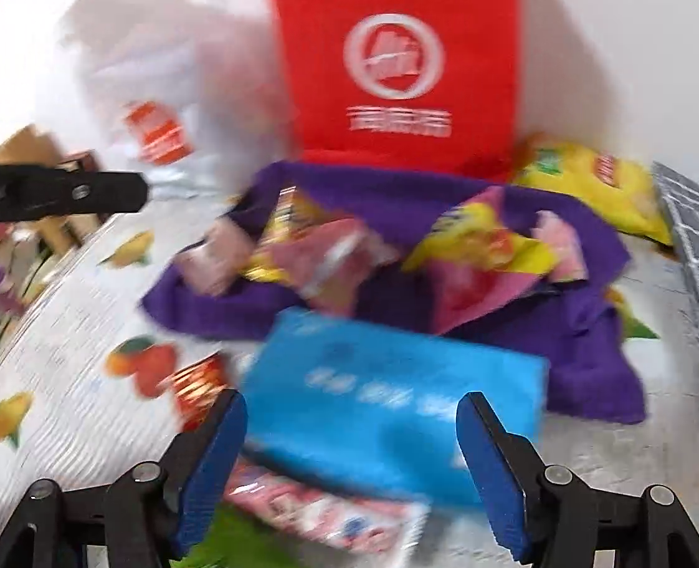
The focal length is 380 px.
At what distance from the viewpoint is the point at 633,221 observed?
0.31 m

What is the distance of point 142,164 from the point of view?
43.7cm

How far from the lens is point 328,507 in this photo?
6.48 inches

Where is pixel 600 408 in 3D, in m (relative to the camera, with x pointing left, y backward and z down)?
(-0.163, -0.200, 0.079)

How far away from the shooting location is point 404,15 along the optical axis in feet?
0.87

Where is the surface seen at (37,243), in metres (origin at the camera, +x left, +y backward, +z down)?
(0.927, -0.857, -0.131)

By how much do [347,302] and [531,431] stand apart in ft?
0.51

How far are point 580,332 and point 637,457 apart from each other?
0.313 ft

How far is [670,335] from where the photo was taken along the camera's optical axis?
23.2 cm

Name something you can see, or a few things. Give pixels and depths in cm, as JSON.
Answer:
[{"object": "cloth", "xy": [581, 367], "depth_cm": 19.8}, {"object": "blue pack", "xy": [394, 404], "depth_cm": 17.2}, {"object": "green packet", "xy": [245, 567], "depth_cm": 13.3}, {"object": "pink packet", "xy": [319, 510], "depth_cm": 16.4}]

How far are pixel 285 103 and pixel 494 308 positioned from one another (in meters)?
0.34

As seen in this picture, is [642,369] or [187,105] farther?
[187,105]

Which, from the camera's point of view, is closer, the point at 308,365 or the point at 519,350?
the point at 308,365

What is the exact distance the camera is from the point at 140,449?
0.23 meters

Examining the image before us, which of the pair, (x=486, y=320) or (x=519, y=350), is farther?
(x=486, y=320)

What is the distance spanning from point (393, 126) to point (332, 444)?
295 mm

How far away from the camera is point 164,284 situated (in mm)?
287

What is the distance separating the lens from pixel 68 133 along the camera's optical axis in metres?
0.65
